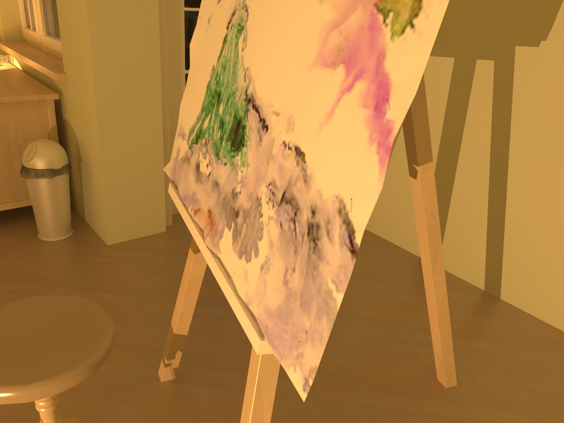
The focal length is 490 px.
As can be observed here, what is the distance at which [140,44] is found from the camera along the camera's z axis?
92.9 inches

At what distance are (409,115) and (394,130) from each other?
699 millimetres

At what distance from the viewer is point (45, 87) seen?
282cm

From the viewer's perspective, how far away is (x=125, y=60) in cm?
234

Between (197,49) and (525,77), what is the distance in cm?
146

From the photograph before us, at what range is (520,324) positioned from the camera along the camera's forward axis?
222cm

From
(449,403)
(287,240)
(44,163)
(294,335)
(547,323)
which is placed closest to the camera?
(294,335)

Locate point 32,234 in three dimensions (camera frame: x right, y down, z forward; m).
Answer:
(-1.38, 0.13, 2.70)

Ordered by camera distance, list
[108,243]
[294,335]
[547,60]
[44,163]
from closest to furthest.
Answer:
[294,335], [547,60], [44,163], [108,243]

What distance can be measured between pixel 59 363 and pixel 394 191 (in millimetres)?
2126

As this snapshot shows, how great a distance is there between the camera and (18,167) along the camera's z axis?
2.73m

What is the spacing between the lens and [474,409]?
1.73 meters

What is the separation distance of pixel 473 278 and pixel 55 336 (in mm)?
2034

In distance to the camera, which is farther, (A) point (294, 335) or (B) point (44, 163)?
(B) point (44, 163)

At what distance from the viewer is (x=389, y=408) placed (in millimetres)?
1708

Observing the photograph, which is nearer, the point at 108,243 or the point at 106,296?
the point at 106,296

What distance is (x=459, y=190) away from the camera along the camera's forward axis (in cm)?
246

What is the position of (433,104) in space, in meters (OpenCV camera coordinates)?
(0.77, -0.54, 2.49)

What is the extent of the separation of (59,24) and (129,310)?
1.52 m

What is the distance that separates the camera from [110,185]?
8.29ft

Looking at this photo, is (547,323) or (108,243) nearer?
(547,323)

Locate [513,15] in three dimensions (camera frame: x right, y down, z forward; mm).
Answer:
(988, -840, 2089)

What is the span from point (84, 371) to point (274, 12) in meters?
0.85
